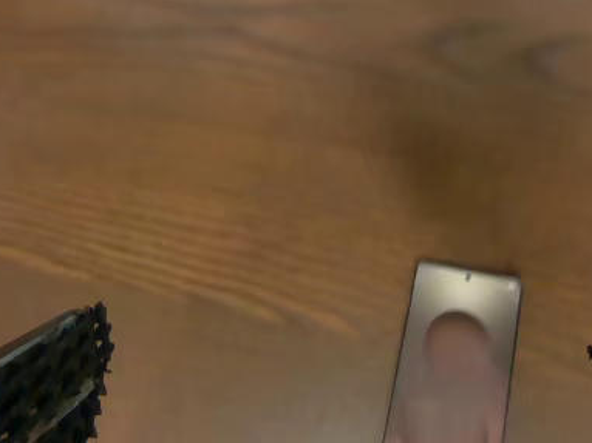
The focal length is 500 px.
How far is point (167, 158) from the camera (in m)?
0.430
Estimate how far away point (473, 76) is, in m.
0.425
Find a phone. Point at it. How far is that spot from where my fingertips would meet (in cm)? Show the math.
Where the fingertips would meet: pixel (358, 343), depth ≈ 9.5 cm
Phone: pixel (450, 394), depth ≈ 33.4 cm
Forward = object depth - fingertip depth = 33.4 - 9.5 = 23.9 cm
Right of the fingertips ≈ 5.9 cm
Down from the fingertips ≈ 11.9 cm
Distance = sqrt(forward^2 + right^2 + down^2) = sqrt(23.9^2 + 5.9^2 + 11.9^2) = 27.3 cm
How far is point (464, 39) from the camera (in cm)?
43.9
